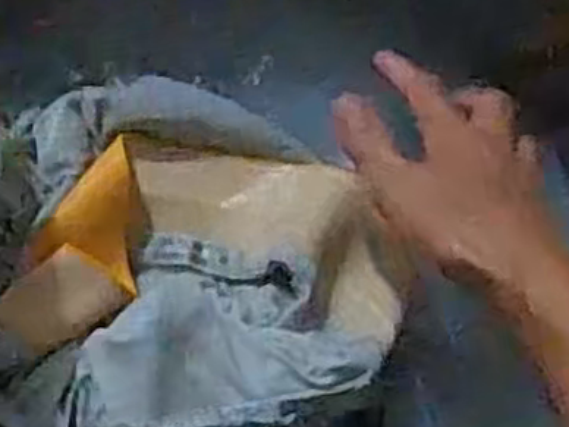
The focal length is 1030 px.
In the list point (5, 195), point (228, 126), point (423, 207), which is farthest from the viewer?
point (228, 126)

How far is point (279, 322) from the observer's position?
0.504m

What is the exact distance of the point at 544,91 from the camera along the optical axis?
0.507 m

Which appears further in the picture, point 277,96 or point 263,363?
point 277,96

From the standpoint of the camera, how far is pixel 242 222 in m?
0.530

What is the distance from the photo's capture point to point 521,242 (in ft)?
1.359

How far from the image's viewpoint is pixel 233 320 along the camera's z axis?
0.503 m

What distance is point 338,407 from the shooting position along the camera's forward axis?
1.737ft

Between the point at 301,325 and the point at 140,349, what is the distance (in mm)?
90

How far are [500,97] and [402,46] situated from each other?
5.5cm

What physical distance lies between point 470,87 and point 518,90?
0.022 metres

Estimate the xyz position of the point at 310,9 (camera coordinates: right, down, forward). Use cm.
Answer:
(1.3, -10.3, 52.8)

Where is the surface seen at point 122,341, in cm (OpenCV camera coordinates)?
(-7.2, 5.7, 45.6)

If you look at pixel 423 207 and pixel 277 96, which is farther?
pixel 277 96

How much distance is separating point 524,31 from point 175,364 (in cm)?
22.6

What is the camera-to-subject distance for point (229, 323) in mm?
501

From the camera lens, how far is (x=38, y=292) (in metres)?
0.473

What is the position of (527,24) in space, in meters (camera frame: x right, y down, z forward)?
(0.112, -0.089, 0.502)

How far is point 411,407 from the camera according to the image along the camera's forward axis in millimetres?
544

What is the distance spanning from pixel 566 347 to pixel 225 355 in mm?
162

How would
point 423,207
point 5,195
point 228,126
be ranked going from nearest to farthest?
point 423,207 → point 5,195 → point 228,126

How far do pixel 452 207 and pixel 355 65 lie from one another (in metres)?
0.131
